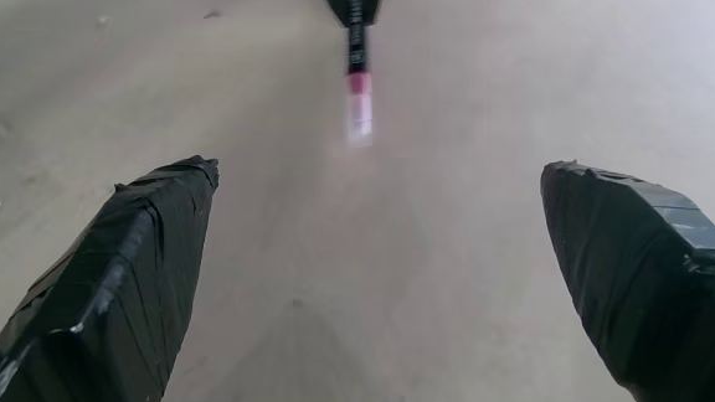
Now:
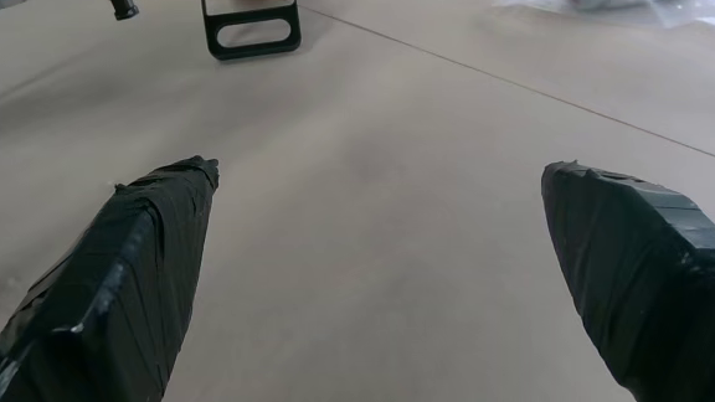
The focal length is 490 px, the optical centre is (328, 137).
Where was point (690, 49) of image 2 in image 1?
out of view
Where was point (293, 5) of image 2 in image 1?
out of view
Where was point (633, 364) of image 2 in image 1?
on the gripper
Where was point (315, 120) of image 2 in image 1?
out of view
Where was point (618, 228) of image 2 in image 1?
on the gripper
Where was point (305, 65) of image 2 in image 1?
out of view
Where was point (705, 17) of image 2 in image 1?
out of view
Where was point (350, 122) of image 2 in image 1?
out of view
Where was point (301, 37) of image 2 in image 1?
out of view
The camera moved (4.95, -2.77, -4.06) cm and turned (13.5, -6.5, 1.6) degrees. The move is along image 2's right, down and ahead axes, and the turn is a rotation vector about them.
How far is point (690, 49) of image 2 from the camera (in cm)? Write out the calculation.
Same point in image 1: out of view, so can't triangulate
Estimated depth ≈ 36.5 cm
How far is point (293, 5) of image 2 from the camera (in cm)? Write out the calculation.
Same point in image 1: out of view, so can't triangulate
Estimated depth ≈ 40.3 cm
